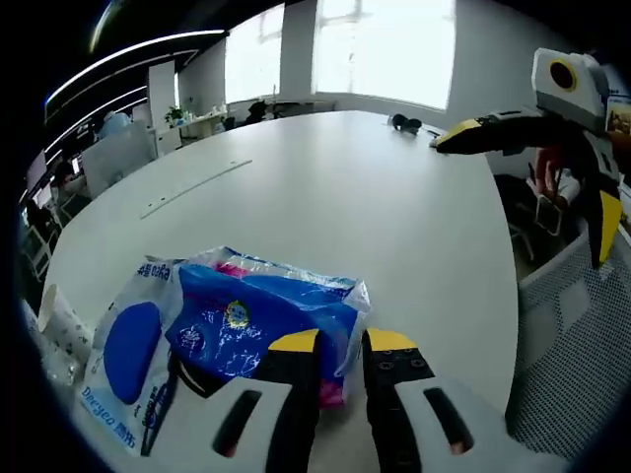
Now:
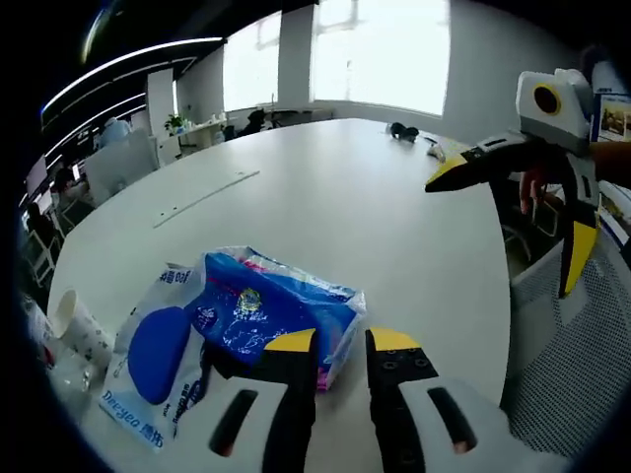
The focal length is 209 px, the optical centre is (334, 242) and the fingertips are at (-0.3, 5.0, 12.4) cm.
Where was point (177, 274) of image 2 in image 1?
[154, 267]
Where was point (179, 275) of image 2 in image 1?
[155, 268]
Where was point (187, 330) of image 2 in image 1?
[158, 328]
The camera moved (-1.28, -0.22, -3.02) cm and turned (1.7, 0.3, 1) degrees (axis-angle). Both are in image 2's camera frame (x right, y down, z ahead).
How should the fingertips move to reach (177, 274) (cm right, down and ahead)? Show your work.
In image 1: (154, 267)
Lens distortion: too large to triangulate
Estimated depth ≈ 19.3 cm
Right of the camera ≈ -18.4 cm
Down from the camera ≈ 3.8 cm
From the fingertips = (right, down, depth) - fingertips = (-18.4, 3.8, 19.3) - (-0.3, 5.0, 12.4) = (-18.1, -1.2, 6.9) cm
Would closing now pinch that exact spot? no
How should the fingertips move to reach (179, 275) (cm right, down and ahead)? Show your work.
In image 1: (155, 268)
Lens distortion: too large to triangulate
Estimated depth ≈ 19.2 cm
Right of the camera ≈ -17.9 cm
Down from the camera ≈ 3.9 cm
From the fingertips = (right, down, depth) - fingertips = (-17.9, 3.9, 19.2) - (-0.3, 5.0, 12.4) = (-17.6, -1.1, 6.8) cm
Would closing now pinch that exact spot? no
